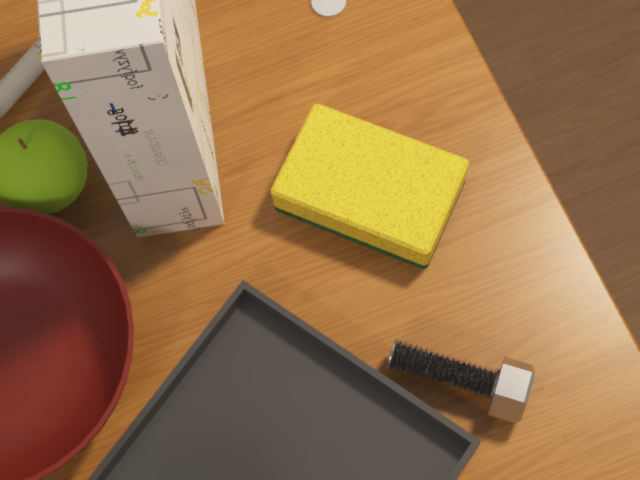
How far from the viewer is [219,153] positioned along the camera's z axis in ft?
2.316

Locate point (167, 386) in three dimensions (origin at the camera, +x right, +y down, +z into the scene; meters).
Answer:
(-0.089, 0.085, 0.632)

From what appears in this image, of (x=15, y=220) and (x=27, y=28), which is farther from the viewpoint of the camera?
(x=27, y=28)

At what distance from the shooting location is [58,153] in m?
0.655

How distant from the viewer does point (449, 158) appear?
665mm

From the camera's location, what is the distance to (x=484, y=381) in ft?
2.032

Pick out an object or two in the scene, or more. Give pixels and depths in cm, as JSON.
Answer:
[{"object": "bolt", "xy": [496, 384], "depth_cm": 61.6}, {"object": "sponge", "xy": [369, 185], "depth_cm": 66.1}]

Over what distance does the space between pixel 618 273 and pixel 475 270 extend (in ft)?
3.277

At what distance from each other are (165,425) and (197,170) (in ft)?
0.499

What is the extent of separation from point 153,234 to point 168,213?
0.031 metres

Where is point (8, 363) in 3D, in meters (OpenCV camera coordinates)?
(-0.188, 0.075, 0.656)

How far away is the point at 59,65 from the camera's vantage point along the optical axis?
493 millimetres

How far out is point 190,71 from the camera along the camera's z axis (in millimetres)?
614

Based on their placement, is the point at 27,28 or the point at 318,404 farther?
the point at 27,28

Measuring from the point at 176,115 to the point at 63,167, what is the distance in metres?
0.135

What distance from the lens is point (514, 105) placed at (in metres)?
1.716

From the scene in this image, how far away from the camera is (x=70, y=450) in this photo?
608mm

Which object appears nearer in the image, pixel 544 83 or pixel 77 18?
pixel 77 18
